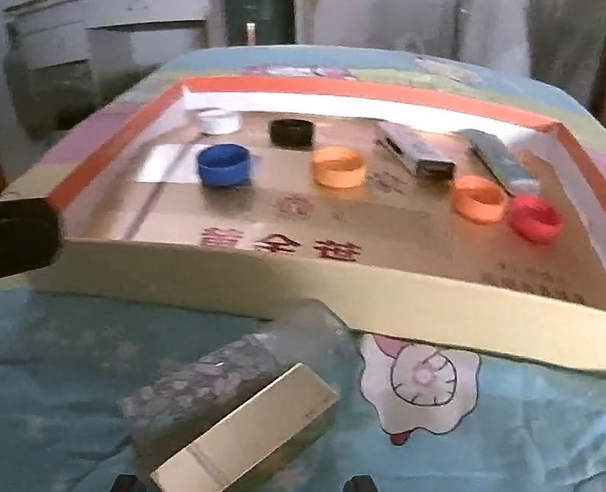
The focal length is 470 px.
The estimated depth of the small box @ [249, 452] from the camera is 0.111 m.
The range from the camera to the surface at [493, 434] is 0.140 m.
The surface at [426, 96] lies at roughly 0.334 m from the camera.
